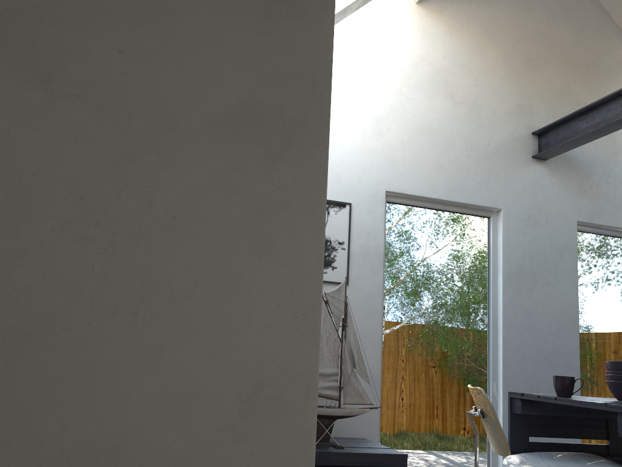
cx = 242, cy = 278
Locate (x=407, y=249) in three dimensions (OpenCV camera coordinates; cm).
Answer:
(120, -22, 392)

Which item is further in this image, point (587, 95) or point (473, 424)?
point (587, 95)

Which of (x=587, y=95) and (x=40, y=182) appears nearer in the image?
(x=40, y=182)

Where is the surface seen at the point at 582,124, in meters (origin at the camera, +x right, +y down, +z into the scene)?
(2.43, -1.10, 3.81)

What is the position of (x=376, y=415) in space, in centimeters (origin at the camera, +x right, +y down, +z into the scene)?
(89, 92, 361)

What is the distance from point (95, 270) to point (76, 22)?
754mm

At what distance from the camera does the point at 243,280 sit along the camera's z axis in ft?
5.36

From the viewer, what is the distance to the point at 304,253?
1.69 metres

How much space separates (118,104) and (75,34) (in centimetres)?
24

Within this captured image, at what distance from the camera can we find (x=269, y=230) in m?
1.67

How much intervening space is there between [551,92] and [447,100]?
39.0 inches

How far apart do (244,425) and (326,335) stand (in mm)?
1601

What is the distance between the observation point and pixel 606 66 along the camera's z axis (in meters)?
4.48

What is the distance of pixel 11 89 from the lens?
1.53m

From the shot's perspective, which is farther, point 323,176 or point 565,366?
point 565,366

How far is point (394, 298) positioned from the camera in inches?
152

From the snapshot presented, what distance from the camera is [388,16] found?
13.2ft

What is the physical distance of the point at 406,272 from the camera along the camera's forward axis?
12.8 feet

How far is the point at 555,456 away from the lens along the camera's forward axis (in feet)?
9.23

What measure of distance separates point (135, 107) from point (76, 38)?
267 millimetres

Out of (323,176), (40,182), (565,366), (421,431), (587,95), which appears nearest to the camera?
(40,182)

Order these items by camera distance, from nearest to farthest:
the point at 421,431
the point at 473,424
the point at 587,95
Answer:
the point at 473,424 → the point at 421,431 → the point at 587,95

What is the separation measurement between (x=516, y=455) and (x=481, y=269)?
5.23 feet
